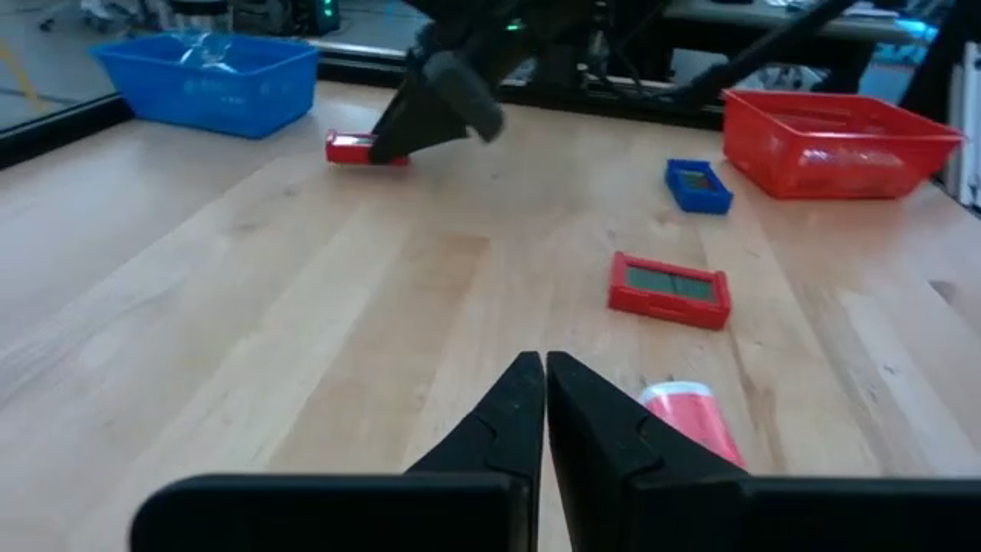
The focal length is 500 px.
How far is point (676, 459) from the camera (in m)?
0.061
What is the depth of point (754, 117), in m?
0.395
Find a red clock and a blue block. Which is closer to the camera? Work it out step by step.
Red clock: at (659, 290), depth ≈ 26.4 cm
Blue block: at (707, 198), depth ≈ 36.2 cm
Depths: 26.4 < 36.2
Closer to the camera: red clock
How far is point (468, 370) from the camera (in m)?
0.227
